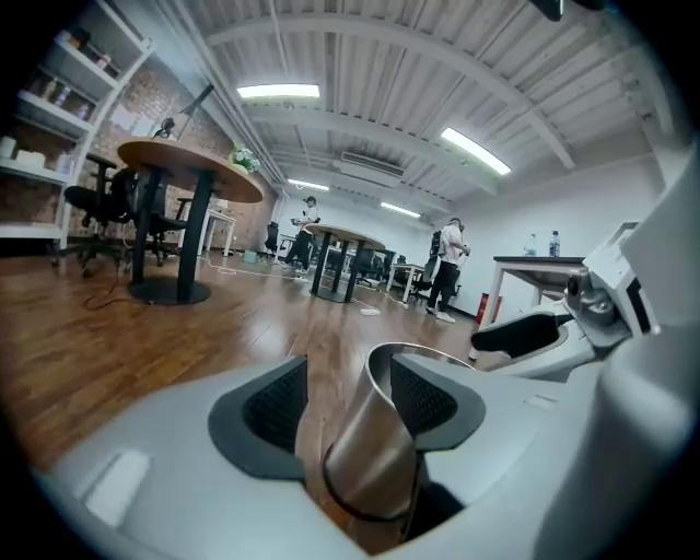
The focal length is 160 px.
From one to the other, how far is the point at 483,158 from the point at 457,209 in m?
2.620

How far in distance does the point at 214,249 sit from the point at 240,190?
316.1cm

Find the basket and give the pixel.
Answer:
(366, 465)

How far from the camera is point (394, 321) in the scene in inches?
62.03

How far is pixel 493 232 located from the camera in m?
2.707

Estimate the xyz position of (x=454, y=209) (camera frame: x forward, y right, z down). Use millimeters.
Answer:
(4105, 3035, -1927)

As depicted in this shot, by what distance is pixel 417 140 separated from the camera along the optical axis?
2.337 meters

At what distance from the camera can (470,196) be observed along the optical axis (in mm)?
3448

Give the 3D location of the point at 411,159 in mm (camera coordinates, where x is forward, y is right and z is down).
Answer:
(3024, 1359, -2551)

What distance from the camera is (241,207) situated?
358.3 cm

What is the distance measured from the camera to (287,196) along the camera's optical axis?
513.9 cm

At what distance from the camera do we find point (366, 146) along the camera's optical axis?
116.71 inches

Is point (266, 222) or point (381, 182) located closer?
point (381, 182)

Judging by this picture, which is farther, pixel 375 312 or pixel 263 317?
pixel 375 312

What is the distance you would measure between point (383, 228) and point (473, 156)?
3.345 metres

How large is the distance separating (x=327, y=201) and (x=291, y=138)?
233.7 cm

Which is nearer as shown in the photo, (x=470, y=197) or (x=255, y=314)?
(x=255, y=314)

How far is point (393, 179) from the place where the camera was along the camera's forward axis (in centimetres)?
349.1
